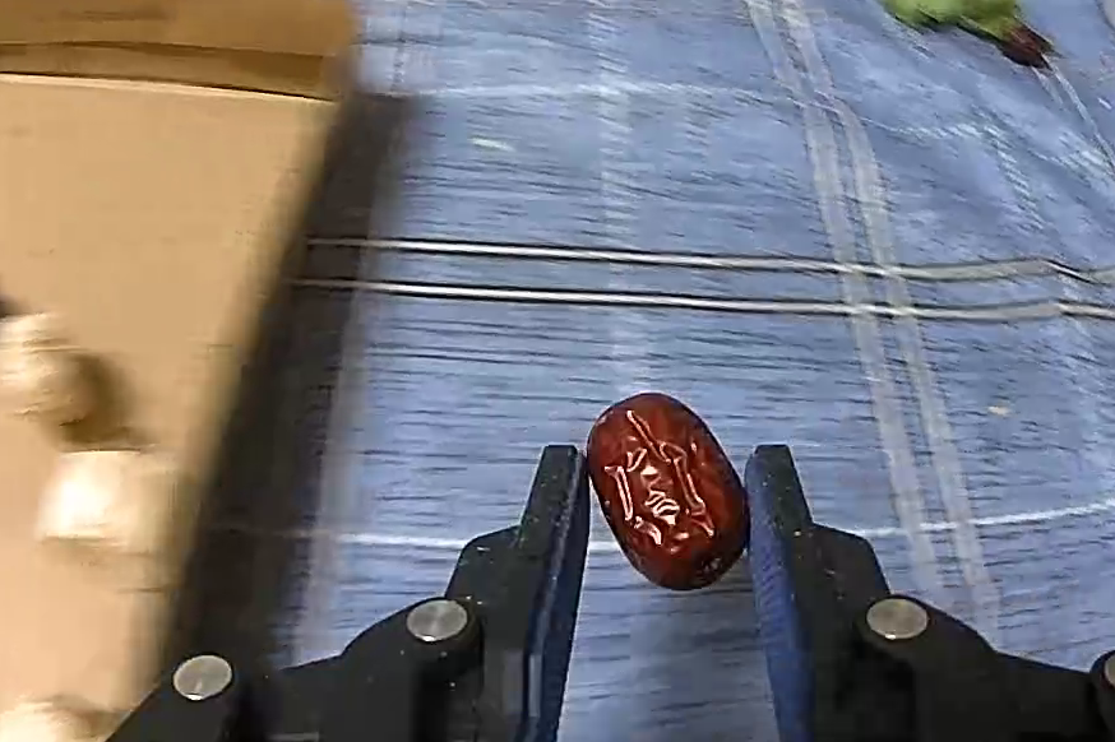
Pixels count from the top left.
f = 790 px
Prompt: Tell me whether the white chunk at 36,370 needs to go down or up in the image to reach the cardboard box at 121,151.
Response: Up.

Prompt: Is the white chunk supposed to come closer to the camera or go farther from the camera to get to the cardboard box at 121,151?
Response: Farther.

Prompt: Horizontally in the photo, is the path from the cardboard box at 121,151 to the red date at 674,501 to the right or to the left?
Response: Right.

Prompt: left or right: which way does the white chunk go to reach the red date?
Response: Right.

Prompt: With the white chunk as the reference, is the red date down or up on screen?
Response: Down.

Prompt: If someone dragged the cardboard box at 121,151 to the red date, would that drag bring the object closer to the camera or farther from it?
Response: Closer.

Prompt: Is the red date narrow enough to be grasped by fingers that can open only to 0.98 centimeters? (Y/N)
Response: N.

